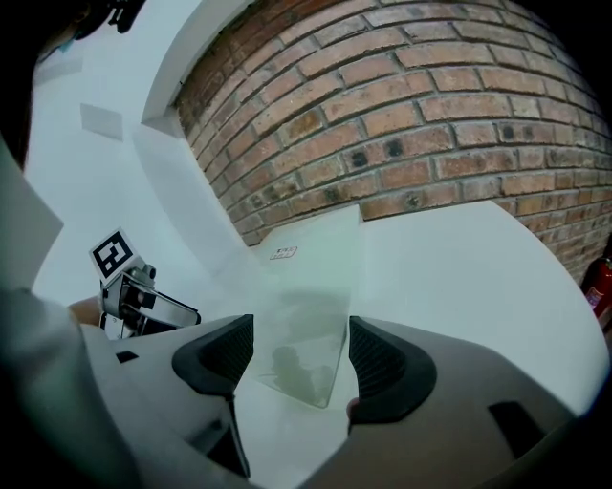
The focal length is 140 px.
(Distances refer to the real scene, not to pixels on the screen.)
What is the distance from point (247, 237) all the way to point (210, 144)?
36.2cm

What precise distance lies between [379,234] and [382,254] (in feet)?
0.194

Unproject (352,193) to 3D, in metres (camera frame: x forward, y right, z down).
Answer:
(0.319, 0.110, -0.119)

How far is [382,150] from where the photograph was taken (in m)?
0.243

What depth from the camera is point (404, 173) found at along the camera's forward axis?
24.9cm

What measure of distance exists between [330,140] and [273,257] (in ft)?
0.890

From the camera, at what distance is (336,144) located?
0.891 feet

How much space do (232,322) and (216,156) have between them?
527 mm

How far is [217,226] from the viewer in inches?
19.69

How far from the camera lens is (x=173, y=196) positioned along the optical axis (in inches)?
14.82

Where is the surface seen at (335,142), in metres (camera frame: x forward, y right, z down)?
(0.270, 0.064, -0.218)

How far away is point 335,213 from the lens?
29.2 centimetres

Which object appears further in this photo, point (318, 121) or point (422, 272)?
point (318, 121)

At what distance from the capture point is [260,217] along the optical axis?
1.534 ft

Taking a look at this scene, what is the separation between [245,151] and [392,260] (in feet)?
1.488

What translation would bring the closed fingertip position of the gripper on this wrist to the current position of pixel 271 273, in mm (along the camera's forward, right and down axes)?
(105, -44, -9)

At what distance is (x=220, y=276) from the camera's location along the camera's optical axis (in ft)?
1.459

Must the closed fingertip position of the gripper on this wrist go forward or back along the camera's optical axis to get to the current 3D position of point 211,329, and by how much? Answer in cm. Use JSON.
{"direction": "back", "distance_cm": 4.3}

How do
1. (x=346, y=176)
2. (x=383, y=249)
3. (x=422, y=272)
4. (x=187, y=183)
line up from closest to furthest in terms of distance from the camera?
(x=422, y=272) < (x=383, y=249) < (x=346, y=176) < (x=187, y=183)

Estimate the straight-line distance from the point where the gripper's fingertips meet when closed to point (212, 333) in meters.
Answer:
0.063

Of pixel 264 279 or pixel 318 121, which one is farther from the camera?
pixel 318 121

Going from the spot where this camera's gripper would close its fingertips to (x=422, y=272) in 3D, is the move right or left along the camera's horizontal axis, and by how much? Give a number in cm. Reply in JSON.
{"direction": "right", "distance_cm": 18.6}

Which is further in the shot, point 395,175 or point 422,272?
point 395,175

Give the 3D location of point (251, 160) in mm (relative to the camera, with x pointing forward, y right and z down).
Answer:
(363, -151, -236)

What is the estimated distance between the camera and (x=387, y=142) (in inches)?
9.09

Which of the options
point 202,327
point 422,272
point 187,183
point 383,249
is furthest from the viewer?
point 187,183

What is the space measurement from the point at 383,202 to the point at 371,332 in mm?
315
